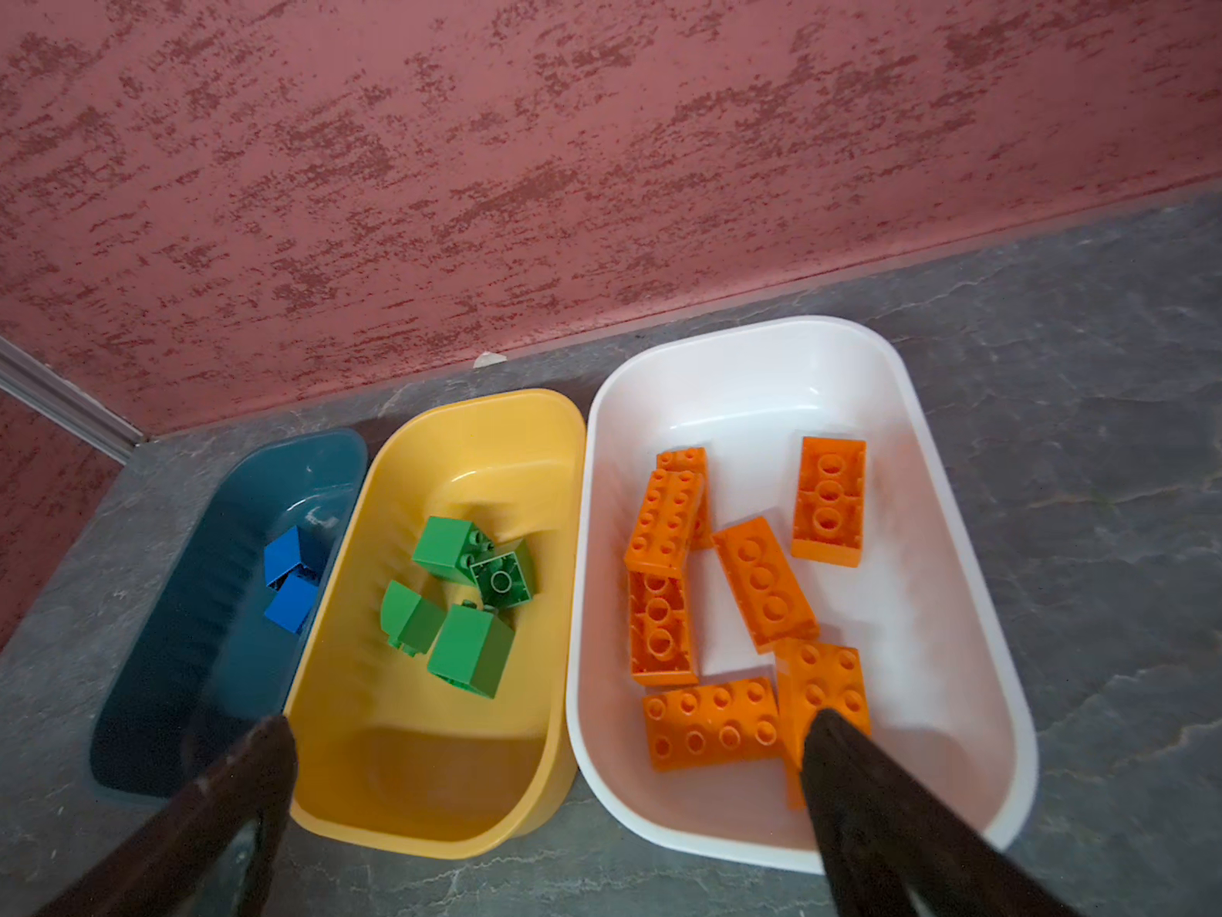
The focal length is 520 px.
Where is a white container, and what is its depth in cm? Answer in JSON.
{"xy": [738, 390], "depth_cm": 33.6}
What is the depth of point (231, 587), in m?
0.433
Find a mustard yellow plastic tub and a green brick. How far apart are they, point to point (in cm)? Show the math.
Mustard yellow plastic tub: pixel (435, 769), depth ≈ 30.0 cm
Green brick: pixel (476, 638), depth ≈ 30.0 cm
Difference across the image ≈ 7.5 cm
Depth difference = 30.0 − 30.0 = 0.0 cm
Total distance = √(difference across the image² + depth difference²) = √(7.5² + 0.0²) = 7.5 cm
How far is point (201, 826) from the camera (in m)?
0.071
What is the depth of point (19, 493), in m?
0.631
